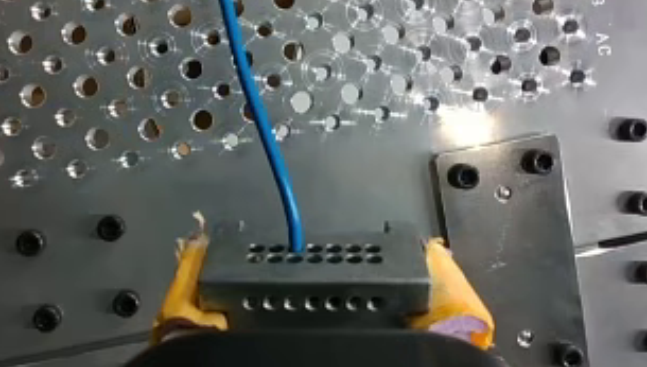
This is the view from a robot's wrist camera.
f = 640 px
Query: How far is the bolted plate at (516, 255) from where the picture was taken?
Result: 26.2 centimetres.
Query: Judging from the image, how far is the bolted plate at (516, 255) from pixel (359, 115)?
Result: 8.5 centimetres.
Query: Are the camera and pixel (486, 194) less than 15 centimetres apart? Write 1 for yes and 0 for no.
Result: 0
Query: For this image, determine the depth of pixel (359, 115).
Result: 25.3 centimetres.
